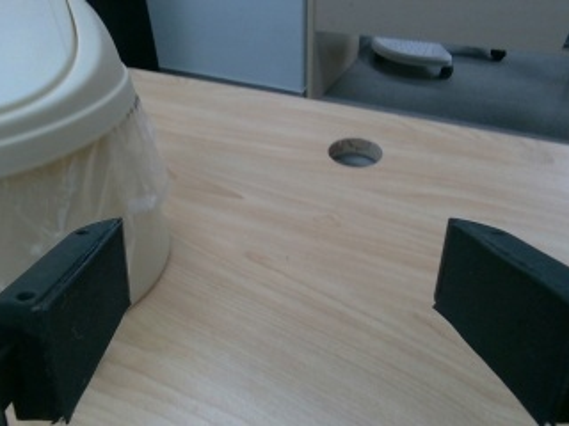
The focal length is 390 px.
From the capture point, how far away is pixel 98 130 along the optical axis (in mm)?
171

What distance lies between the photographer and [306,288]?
0.257m

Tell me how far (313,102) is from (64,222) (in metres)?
0.335

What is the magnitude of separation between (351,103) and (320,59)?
22.0 centimetres

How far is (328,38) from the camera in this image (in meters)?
1.588

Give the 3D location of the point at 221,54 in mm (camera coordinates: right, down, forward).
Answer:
(-276, -690, 1652)

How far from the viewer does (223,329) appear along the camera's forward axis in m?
0.235

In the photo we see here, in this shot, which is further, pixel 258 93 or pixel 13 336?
pixel 258 93

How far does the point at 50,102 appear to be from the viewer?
0.498 ft

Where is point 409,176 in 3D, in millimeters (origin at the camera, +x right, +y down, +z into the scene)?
(106, -31, 343)

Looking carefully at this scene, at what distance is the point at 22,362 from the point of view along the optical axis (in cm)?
6.0

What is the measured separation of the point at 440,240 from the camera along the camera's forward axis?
28.8 centimetres

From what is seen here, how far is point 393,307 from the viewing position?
24.6cm

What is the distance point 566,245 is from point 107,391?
31.0cm

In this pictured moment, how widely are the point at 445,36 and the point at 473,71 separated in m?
0.647

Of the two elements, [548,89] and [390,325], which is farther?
[548,89]

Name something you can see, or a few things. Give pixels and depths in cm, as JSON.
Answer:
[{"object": "bin", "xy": [6, 134], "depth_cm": 14.3}]

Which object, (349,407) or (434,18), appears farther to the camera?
(434,18)
